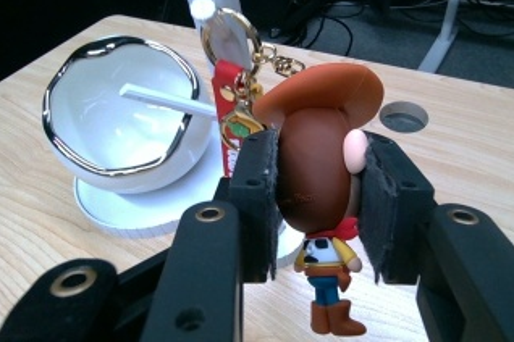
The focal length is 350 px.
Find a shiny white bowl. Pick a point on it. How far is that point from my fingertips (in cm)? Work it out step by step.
Where the fingertips would meet: pixel (314, 168), depth: about 11.2 cm
Shiny white bowl: pixel (130, 144), depth: about 33.9 cm
Ahead = object depth - fingertip depth = 33.9 - 11.2 = 22.7 cm
Right of the fingertips: about -16.1 cm
Down from the fingertips: about -1.0 cm
Straight-line distance = sqrt(ahead^2 + right^2 + down^2) = sqrt(22.7^2 + (-16.1)^2 + (-1.0)^2) = 27.8 cm
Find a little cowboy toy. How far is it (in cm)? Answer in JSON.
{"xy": [324, 102], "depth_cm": 10.4}
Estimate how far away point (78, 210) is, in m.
0.33
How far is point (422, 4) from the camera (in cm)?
176.9
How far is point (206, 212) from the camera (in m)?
0.07
